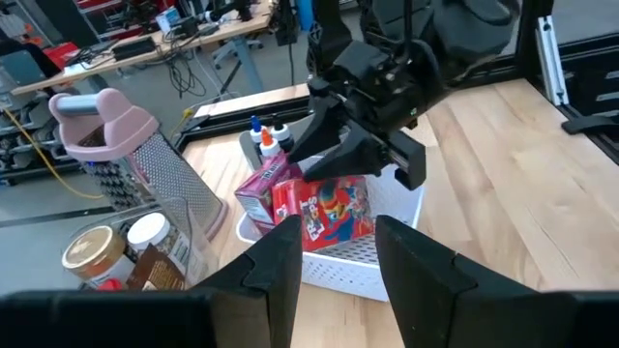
need distance the white basket at (338, 263) to the point at (13, 197)
Reply in plain English.
Answer: The 3D distance between the white basket at (338, 263) and the point at (13, 197) comes to 3467 mm.
need distance the point at (487, 226) to the point at (373, 290)
Reply in plain English.
Answer: The 3D distance between the point at (487, 226) and the point at (373, 290) comes to 169 mm.
need distance the point at (55, 280) to the point at (203, 53)
Reply in plain English.
Answer: The 3D distance between the point at (55, 280) and the point at (203, 53) comes to 2605 mm.
